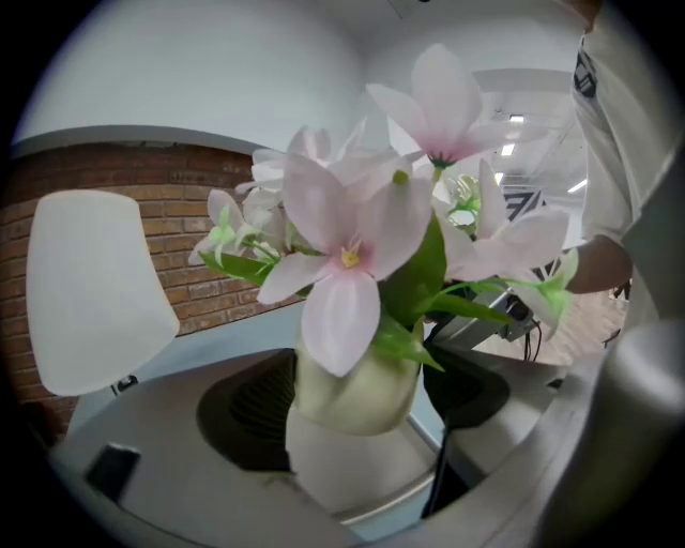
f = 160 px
distance from camera to the pot @ <348, 396>: 0.081 m.
the surface at <203, 218> distance from the pot @ <348, 396>: 0.661 m.
depth of the surface at <355, 217>: 0.080 m.
depth gap the surface at <223, 292> vs the surface at <250, 374>: 0.440 m.
the surface at <319, 382> depth value: 0.087 m.
the surface at <360, 276>–the surface at <319, 382> distance: 0.071 m.
nearer item, the surface at <247, 300> vs the surface at <203, 218>: The surface at <203, 218>.
point-to-point distance the surface at <223, 292>–the surface at <250, 374>: 0.608 m.
